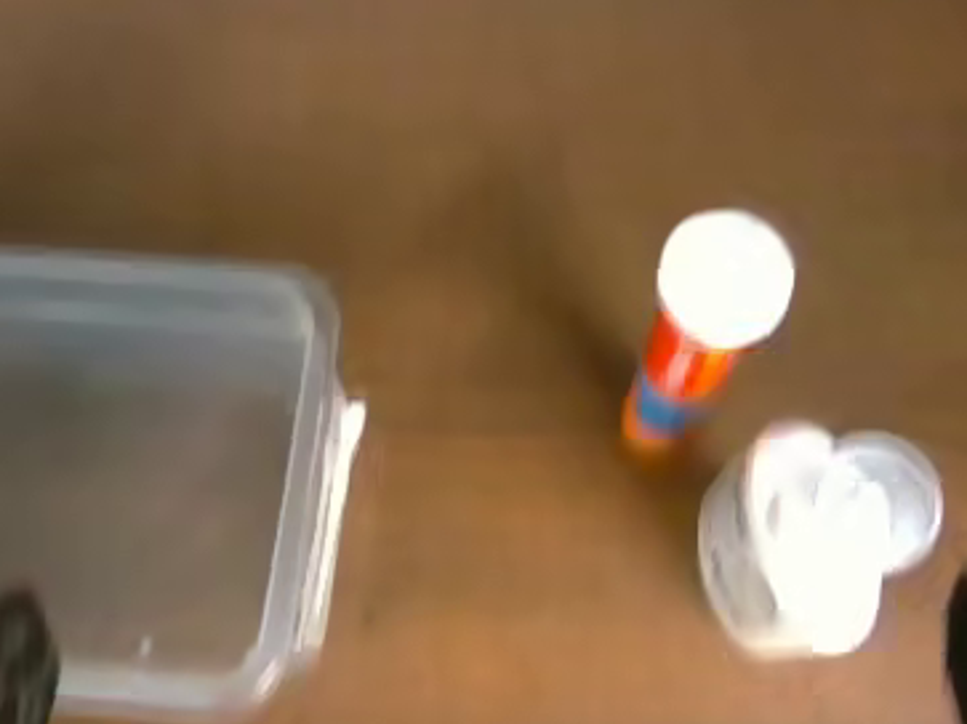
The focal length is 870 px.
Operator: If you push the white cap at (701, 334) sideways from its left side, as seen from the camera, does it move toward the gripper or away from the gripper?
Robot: Away from the gripper
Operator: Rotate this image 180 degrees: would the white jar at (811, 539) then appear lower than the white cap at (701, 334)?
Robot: No
